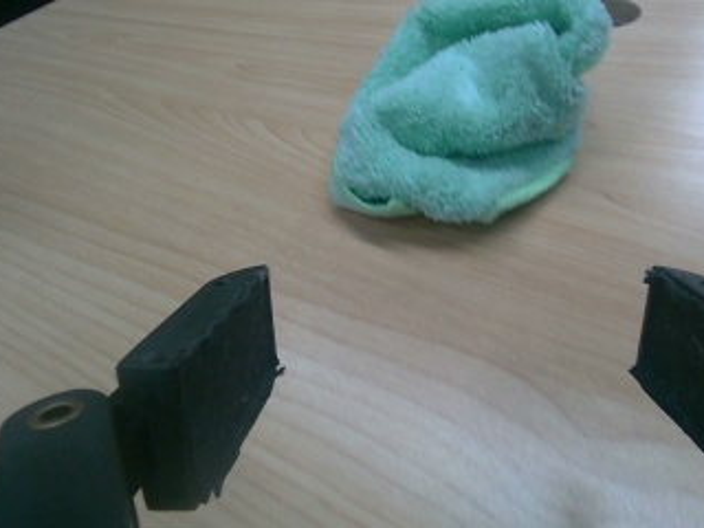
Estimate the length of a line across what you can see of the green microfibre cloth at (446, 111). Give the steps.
Physical size ~ 10.2 cm
Opposite edges: (348, 111), (584, 111)
Size in the image = 584 - 348 = 236 px
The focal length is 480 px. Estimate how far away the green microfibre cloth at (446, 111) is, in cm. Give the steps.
Depth = focal length * physical size / size in the image = 480 * 10.2 / 236 = 20.7 cm
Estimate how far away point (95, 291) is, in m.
0.22
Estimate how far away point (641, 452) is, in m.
0.14
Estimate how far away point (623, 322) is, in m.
0.17
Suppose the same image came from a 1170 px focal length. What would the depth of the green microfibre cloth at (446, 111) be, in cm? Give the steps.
Depth = focal length * physical size / size in the image = 1170 * 10.2 / 236 = 50.6 cm
